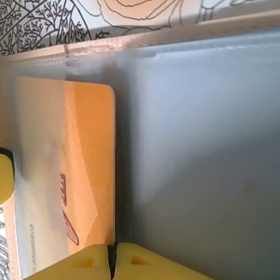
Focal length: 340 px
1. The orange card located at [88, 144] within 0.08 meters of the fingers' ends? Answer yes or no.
Yes
